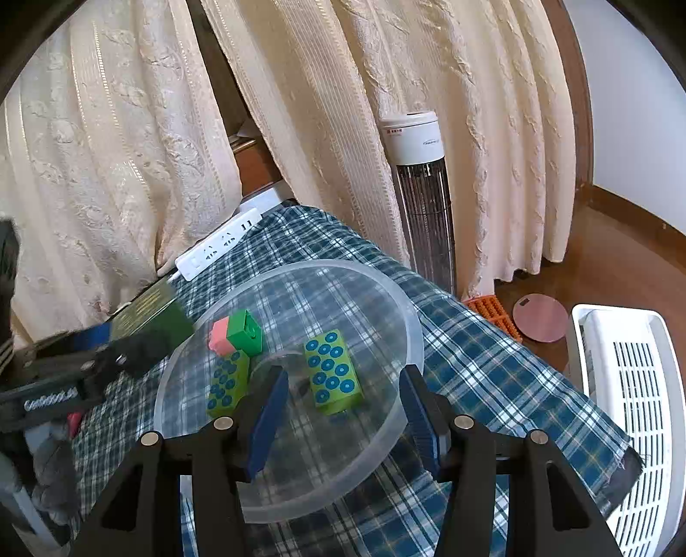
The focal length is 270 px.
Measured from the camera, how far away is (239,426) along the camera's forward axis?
0.068 meters

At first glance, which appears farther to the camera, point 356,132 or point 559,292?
point 559,292

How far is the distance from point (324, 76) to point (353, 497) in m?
0.524

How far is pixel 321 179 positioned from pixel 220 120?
9.76 inches

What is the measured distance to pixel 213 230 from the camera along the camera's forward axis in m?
0.445

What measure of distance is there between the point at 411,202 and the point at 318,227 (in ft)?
0.799

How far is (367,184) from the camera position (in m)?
0.479

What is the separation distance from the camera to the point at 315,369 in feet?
0.571

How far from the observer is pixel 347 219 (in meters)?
0.568

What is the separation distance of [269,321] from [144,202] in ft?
1.274

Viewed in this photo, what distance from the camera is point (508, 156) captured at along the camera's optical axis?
69.9 cm

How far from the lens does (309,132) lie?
1.562 feet

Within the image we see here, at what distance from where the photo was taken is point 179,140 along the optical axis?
313mm

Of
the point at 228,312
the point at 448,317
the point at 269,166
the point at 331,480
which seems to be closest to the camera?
the point at 331,480

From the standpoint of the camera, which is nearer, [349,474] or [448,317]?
[349,474]

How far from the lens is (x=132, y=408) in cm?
21.6

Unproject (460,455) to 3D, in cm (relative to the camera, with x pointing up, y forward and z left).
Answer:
(-4.9, 5.8, -3.3)

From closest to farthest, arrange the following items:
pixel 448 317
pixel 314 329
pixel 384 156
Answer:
1. pixel 448 317
2. pixel 314 329
3. pixel 384 156

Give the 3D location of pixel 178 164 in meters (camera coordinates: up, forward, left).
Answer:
(0.182, 0.330, 0.252)

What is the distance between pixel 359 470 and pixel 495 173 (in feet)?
2.842

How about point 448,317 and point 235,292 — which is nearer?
point 448,317

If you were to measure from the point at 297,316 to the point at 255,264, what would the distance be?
0.524 ft

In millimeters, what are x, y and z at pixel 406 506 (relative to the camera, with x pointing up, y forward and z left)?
(-117, 98, -33)
